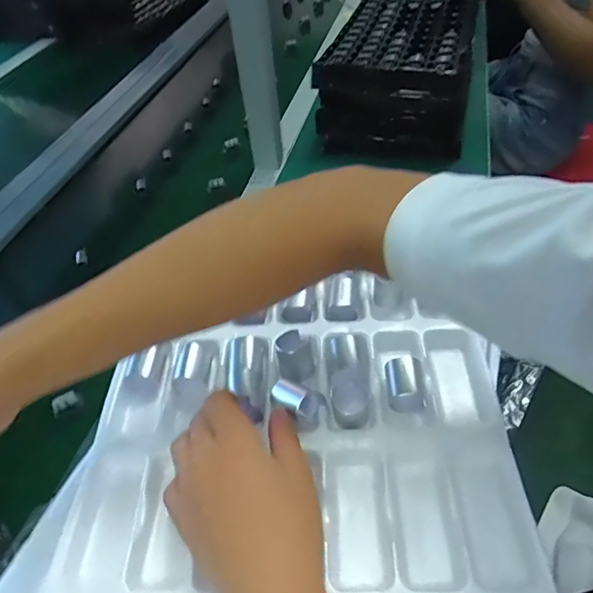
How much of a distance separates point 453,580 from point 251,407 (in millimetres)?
179

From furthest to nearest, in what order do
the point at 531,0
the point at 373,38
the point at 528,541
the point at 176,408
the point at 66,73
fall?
the point at 66,73 > the point at 531,0 > the point at 373,38 > the point at 176,408 > the point at 528,541

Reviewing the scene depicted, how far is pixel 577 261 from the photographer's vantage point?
0.215m

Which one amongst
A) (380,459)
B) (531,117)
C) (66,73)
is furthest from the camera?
(66,73)

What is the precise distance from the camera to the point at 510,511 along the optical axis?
31.6cm

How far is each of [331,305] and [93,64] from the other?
3.957 ft

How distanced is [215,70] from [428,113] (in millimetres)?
733

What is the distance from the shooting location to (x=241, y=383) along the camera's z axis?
382 millimetres

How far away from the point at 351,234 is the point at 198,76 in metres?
1.096

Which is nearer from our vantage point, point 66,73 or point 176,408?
point 176,408

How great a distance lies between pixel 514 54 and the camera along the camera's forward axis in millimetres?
1089

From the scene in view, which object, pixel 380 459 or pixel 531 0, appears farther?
pixel 531 0

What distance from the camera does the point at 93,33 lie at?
1.251 meters

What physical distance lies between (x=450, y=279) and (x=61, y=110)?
1467mm

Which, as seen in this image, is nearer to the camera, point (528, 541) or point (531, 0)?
point (528, 541)

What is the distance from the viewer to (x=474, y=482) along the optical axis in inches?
13.14

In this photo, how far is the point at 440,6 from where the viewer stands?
848mm

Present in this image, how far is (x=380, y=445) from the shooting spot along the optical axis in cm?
35.6

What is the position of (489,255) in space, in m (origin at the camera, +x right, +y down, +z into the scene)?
(0.097, -0.020, 0.239)

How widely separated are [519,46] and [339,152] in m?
0.632

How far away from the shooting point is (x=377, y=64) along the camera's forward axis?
0.681m

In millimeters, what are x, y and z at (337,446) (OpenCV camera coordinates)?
(30, 112, 352)

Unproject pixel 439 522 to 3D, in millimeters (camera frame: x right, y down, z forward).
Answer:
(99, 156, 324)
